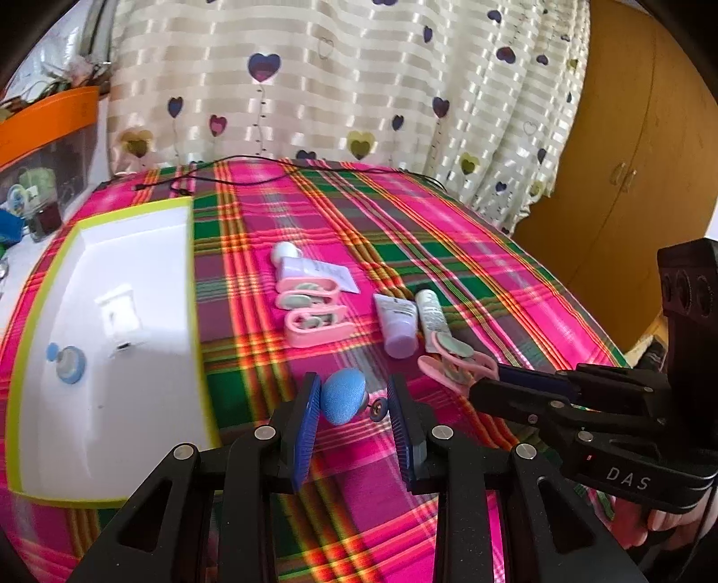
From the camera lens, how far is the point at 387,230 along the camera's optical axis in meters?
0.34

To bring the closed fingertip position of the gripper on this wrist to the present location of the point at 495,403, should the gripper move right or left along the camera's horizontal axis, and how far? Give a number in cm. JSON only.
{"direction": "right", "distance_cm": 7.1}

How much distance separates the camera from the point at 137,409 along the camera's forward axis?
4.61 inches

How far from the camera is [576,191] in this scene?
0.75m

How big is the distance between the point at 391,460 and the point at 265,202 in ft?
1.09

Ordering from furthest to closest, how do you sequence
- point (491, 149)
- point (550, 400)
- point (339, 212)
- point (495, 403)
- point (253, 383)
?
point (491, 149) > point (339, 212) > point (253, 383) > point (495, 403) > point (550, 400)

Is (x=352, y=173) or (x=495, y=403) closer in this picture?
(x=495, y=403)

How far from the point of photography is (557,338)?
265 millimetres

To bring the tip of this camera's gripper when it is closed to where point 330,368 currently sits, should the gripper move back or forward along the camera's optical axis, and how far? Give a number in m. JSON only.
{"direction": "forward", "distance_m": 0.048}

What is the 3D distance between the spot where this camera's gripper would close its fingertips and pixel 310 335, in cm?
5.7

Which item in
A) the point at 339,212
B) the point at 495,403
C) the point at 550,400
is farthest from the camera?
the point at 339,212

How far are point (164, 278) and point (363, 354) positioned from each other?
0.590 ft

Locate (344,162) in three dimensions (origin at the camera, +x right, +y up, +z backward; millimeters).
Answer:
(-28, 334, -572)

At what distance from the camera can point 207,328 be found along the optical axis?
0.17 metres

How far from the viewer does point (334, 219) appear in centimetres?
33.3

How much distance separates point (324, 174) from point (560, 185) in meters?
0.94

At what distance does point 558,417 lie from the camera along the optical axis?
0.292 ft

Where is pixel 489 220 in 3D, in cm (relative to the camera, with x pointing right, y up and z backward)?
(51.5, 34.2, -95.2)

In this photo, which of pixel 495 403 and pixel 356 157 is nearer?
pixel 495 403

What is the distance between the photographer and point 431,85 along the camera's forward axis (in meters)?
0.54

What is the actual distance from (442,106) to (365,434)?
818 millimetres

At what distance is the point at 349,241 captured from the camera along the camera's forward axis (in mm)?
302

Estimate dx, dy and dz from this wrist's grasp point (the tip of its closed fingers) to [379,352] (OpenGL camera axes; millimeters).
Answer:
(16, 3, -67)

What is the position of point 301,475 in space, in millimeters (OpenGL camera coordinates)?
(-17, -50, -71)

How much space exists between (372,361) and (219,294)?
0.425 ft

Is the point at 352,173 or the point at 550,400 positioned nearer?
the point at 550,400

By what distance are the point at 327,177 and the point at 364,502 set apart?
1.622 ft
